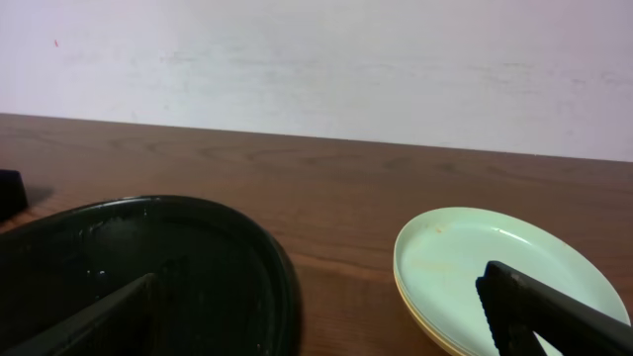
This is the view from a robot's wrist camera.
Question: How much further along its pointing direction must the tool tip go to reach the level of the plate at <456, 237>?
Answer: 0.216 m

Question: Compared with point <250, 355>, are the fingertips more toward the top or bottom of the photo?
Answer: top

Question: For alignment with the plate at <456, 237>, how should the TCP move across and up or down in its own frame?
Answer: 0.153 m right and 0.133 m down

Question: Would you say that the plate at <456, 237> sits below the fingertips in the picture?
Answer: no

